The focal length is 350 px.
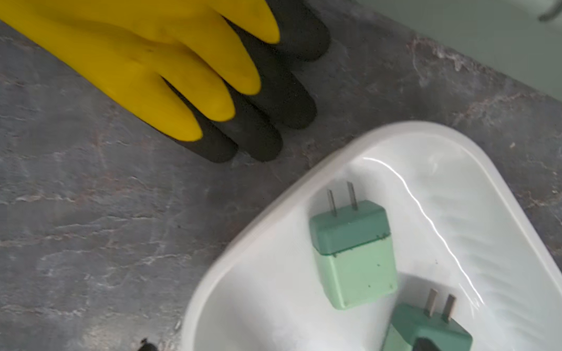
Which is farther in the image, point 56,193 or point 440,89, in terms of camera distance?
point 440,89

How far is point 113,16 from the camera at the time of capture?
172mm

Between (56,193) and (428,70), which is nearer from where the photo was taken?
(56,193)

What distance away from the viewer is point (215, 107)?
0.172 m

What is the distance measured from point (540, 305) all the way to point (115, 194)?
24.2cm

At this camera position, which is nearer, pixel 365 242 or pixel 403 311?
pixel 365 242

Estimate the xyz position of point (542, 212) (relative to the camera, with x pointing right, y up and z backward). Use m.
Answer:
(0.177, -0.023, -0.240)

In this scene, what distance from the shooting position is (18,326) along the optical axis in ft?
0.630

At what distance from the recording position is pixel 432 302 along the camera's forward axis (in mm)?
214

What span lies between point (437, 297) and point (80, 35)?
9.65 inches

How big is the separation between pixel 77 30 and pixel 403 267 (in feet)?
0.715

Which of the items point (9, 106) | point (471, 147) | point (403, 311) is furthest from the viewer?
point (403, 311)

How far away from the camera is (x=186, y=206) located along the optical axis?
201mm

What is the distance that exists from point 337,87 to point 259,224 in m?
0.104

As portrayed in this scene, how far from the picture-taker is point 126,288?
0.654 ft

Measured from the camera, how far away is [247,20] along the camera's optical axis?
170 millimetres

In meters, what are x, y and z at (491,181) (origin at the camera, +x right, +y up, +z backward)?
(0.093, -0.003, -0.156)

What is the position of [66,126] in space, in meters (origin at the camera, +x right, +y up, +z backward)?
(-0.114, 0.024, -0.188)

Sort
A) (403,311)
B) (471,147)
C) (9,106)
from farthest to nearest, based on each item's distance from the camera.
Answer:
(403,311)
(9,106)
(471,147)

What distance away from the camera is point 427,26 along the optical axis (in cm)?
18.5

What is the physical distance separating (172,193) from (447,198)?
0.159 m

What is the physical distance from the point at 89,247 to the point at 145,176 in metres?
0.048

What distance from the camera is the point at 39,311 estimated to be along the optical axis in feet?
0.634
